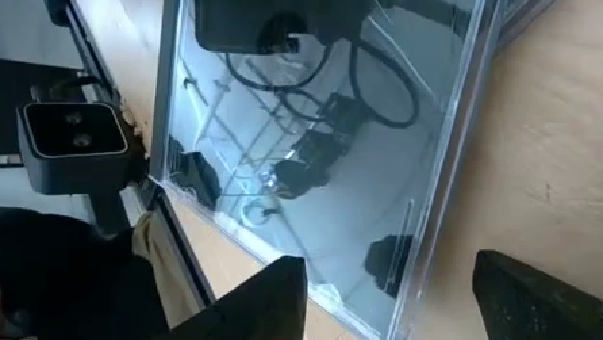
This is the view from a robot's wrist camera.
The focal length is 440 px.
Do you know how far the fingertips are from the case at <330, 38> in mm?
70 millimeters
